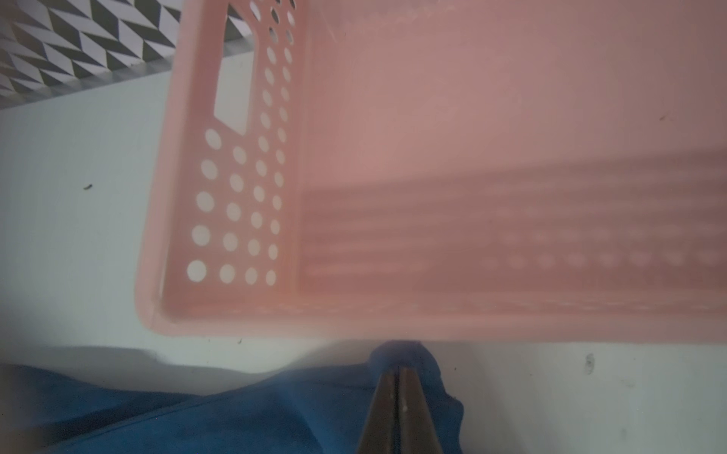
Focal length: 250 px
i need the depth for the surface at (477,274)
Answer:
Approximately 0.151 m.
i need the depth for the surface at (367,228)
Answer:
Approximately 0.170 m.
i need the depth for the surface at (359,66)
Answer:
Approximately 0.194 m.
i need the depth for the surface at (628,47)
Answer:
Approximately 0.152 m.
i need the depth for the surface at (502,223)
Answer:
Approximately 0.153 m.
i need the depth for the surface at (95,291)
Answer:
Approximately 0.216 m.
